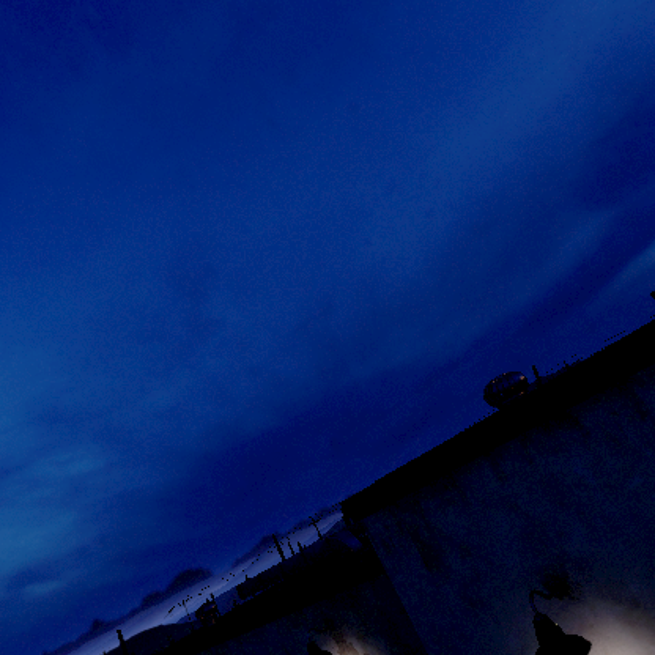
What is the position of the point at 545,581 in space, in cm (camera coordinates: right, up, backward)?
(184, -216, -416)

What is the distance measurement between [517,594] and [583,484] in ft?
3.94

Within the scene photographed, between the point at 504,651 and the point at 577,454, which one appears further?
the point at 504,651

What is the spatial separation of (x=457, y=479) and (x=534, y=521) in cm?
73

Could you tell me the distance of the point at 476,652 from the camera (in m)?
4.55

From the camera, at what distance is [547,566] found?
4.14 metres

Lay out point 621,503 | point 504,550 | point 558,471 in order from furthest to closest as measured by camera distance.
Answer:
point 504,550 → point 558,471 → point 621,503

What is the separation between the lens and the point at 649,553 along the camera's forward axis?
145 inches

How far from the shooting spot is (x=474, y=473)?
4.54m

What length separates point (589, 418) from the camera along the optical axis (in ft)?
12.9

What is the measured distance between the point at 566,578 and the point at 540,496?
675 mm

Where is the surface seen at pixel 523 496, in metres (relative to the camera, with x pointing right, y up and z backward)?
(1.68, -1.47, -4.27)

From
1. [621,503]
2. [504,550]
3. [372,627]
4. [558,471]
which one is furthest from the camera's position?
[372,627]

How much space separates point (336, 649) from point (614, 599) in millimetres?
5347

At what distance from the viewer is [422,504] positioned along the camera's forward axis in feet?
16.0

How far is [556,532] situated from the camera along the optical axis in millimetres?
4096

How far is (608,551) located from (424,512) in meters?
1.60

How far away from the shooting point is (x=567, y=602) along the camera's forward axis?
159 inches

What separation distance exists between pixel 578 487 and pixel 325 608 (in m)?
5.44

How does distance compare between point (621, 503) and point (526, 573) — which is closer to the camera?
point (621, 503)

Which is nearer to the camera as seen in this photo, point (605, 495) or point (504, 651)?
point (605, 495)

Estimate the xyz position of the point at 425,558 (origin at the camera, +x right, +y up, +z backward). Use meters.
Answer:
(0.98, -2.30, -4.87)

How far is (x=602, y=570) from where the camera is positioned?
3884mm
